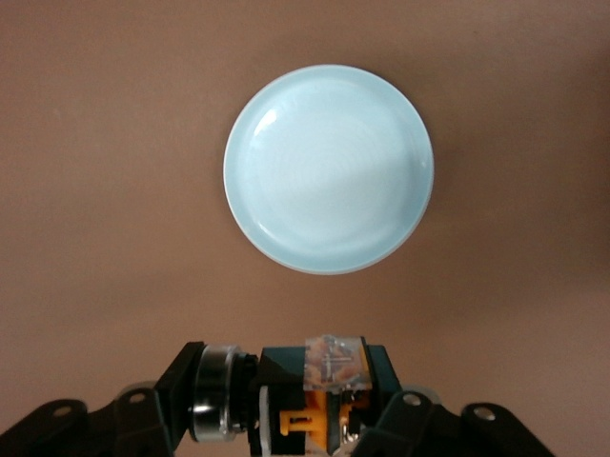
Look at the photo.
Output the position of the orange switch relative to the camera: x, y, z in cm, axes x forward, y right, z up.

[12.2, 0.4, -5.4]

